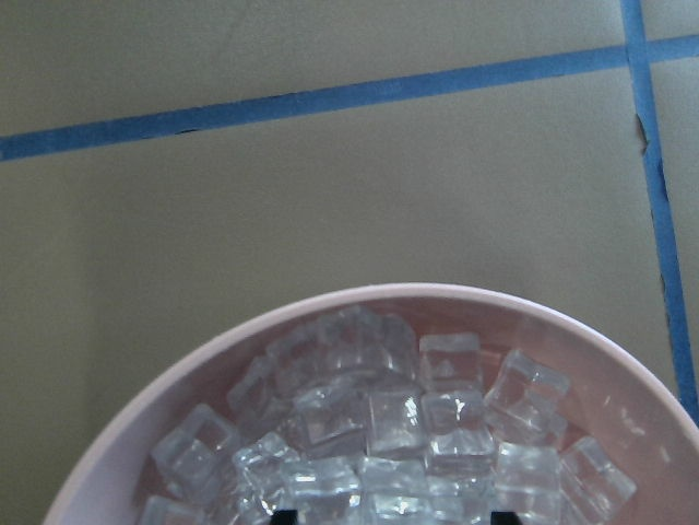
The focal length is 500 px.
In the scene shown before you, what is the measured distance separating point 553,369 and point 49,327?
0.666 ft

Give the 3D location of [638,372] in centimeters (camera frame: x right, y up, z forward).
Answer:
(7.9, -3.1, 13.8)

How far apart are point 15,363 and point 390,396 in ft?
0.53

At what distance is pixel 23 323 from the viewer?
21.3 cm

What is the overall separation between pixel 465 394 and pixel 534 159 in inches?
4.71

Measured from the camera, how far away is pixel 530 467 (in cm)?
17.5

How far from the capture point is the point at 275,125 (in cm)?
22.3

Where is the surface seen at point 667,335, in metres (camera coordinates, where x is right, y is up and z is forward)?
(0.155, -0.036, 0.246)

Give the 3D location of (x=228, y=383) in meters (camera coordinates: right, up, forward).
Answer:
(-0.045, -0.045, 0.184)

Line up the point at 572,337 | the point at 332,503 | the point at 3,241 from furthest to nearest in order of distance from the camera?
the point at 3,241 > the point at 332,503 > the point at 572,337

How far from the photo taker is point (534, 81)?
9.26 inches

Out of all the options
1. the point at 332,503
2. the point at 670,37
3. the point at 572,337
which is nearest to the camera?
the point at 572,337

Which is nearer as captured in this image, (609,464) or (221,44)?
(609,464)

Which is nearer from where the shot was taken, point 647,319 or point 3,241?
point 3,241

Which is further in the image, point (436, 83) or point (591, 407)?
point (436, 83)

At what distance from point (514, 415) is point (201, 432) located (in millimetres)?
111

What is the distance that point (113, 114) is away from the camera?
21.5 cm

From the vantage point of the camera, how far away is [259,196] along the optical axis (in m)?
0.22

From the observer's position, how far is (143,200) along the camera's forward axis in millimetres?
217

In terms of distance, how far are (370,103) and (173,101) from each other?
0.09 m

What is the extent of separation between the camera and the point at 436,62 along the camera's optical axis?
230 mm

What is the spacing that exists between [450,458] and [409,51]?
17.2 centimetres

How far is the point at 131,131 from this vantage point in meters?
0.22
